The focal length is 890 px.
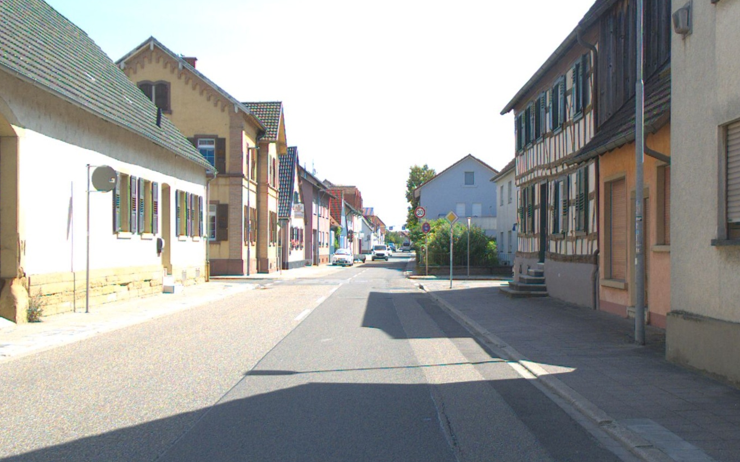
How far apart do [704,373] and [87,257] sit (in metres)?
15.3

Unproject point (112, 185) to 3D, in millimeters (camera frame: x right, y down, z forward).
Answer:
(-5851, -996, 20452)

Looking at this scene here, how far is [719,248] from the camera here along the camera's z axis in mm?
10012

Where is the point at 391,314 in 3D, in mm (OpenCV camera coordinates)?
(517, 1869, 20665)

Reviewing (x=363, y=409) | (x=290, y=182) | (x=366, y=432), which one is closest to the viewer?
(x=366, y=432)

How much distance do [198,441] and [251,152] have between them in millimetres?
44058

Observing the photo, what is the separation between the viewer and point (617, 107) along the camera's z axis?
19.7 meters

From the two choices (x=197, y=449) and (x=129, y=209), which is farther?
(x=129, y=209)

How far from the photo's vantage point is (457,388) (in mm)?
9624

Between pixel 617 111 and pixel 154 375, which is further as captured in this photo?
pixel 617 111

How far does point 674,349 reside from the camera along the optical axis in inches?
444

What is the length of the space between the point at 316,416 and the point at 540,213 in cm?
2121

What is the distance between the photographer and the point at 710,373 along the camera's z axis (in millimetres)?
10005

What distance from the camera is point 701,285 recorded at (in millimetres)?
10584

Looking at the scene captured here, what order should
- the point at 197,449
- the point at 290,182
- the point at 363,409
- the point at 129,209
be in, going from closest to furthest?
the point at 197,449 → the point at 363,409 → the point at 129,209 → the point at 290,182

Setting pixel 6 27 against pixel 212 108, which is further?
pixel 212 108

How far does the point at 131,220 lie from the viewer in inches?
988

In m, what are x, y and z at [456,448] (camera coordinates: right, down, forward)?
(0.67, 1.60, 6.78)

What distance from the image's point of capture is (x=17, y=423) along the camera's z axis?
7.82 metres

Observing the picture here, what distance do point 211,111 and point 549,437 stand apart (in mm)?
41286

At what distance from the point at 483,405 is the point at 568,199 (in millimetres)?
15607

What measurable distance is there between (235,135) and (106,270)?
24.5 metres

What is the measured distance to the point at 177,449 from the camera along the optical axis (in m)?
6.74
